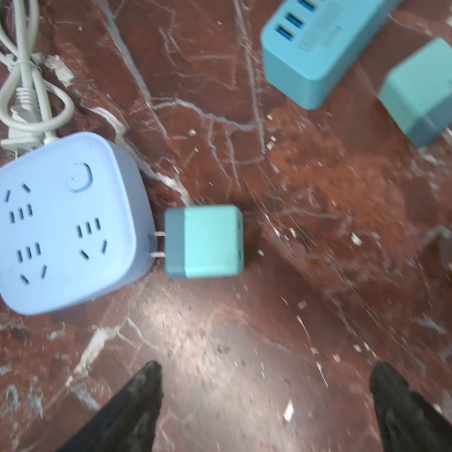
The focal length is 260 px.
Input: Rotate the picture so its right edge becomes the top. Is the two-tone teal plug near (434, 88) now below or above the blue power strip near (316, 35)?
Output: above
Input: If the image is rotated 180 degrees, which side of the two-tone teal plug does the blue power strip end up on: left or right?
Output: right
